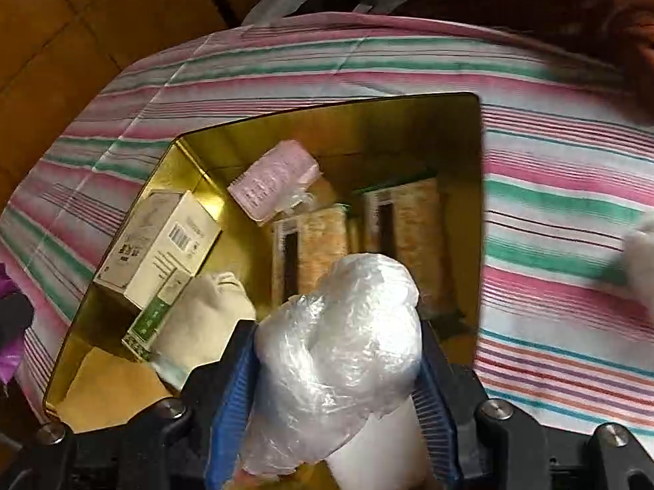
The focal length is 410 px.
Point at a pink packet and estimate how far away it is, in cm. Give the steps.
Pixel: (275, 176)
Edge pixels: (246, 213), (312, 156)
Span in the image = √((312 - 246)² + (213 - 156)²) = 87 px
Physical span ≈ 6.6 cm
Distance from the camera = focal length · physical span / span in the image = 410 · 6.6 / 87 = 31.1 cm
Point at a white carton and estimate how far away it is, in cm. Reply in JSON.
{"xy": [168, 249], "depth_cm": 29.0}
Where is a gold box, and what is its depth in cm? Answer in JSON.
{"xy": [408, 136], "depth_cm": 29.0}
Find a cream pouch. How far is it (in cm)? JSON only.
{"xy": [208, 323], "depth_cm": 22.6}
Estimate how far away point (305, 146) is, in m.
0.334
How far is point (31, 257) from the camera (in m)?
0.472
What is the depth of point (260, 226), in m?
0.325
